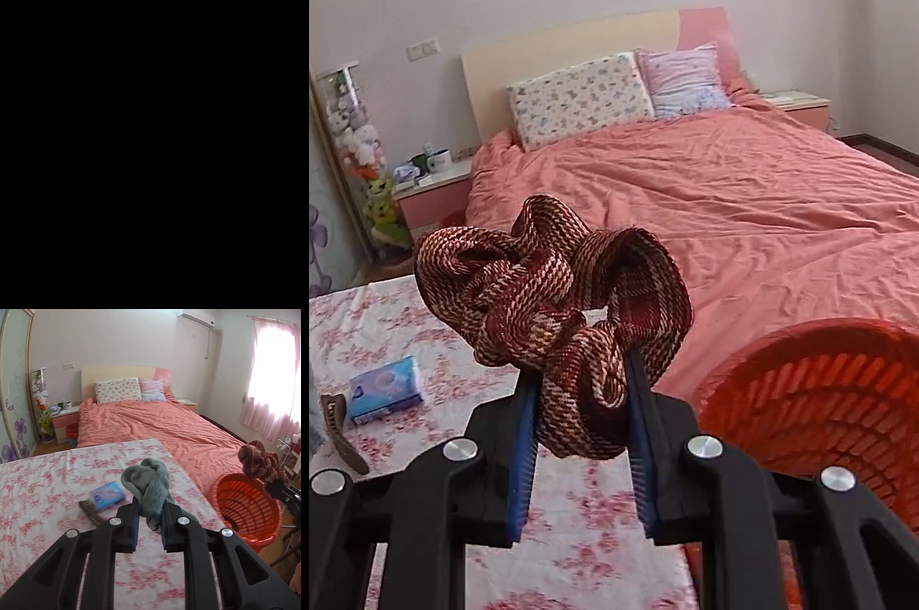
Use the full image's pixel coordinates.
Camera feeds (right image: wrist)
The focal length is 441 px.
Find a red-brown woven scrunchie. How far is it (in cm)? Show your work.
Pixel: (557, 306)
Edge pixels: (497, 365), (655, 235)
Apparent span = √((655 − 497)² + (365 − 235)²) = 205 px
Real span ≈ 5.6 cm
Depth = focal length × real span / apparent span = 441 × 5.6 / 205 = 12.0 cm
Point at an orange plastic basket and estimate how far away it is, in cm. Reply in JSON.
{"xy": [871, 434], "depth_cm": 35.9}
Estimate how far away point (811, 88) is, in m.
2.473
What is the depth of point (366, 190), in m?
2.157
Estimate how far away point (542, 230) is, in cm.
13.2
